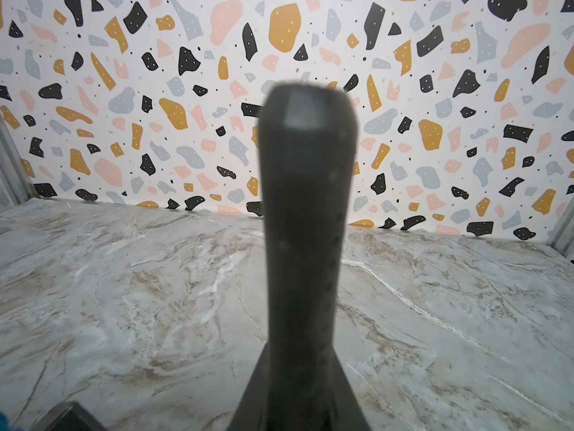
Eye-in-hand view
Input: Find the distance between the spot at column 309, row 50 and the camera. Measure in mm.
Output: 424 millimetres
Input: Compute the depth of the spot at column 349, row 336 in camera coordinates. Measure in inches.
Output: 11.8 inches
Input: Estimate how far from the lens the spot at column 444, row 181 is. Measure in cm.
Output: 49.9 centimetres
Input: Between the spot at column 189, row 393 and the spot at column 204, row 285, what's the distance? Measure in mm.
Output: 140 millimetres
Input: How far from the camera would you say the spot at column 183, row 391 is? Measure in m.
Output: 0.245 metres
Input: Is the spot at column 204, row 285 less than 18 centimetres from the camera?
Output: No
